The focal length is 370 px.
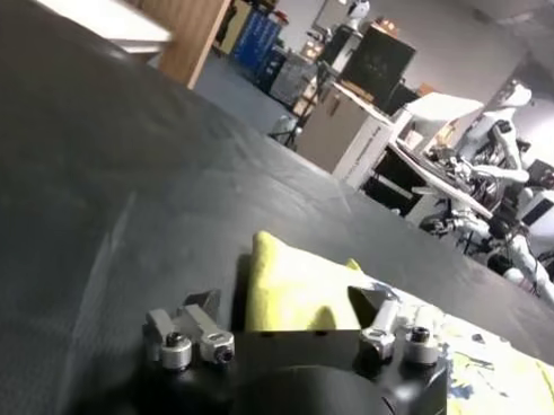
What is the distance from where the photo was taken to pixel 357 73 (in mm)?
2220

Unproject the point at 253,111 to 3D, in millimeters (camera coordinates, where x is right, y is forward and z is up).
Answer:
(-302, 4666, 1214)

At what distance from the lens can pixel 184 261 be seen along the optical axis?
246mm

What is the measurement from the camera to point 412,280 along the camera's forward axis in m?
0.443

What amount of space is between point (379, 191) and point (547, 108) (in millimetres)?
4838

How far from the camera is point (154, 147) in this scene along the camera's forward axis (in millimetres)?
364

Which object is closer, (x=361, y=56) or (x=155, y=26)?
(x=155, y=26)

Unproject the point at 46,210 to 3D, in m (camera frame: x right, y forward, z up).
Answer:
(-0.136, 0.215, -0.002)

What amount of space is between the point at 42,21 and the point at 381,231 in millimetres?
551

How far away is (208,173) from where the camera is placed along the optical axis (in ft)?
1.257

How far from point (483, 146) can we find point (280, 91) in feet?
13.695

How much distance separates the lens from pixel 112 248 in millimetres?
219

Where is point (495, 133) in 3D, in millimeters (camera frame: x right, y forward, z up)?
(1575, 2674, 531)

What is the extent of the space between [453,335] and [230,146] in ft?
1.098

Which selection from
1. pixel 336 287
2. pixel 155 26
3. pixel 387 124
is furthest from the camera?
pixel 387 124

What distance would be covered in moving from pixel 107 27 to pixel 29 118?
0.555m

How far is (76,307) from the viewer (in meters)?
0.173

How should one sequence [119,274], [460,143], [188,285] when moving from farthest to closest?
[460,143]
[188,285]
[119,274]

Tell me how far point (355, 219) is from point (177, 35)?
2.964 ft

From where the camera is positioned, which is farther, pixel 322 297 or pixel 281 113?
pixel 281 113

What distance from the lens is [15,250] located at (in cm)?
18.0

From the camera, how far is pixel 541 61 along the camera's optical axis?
22.172ft

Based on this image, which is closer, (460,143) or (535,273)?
(535,273)
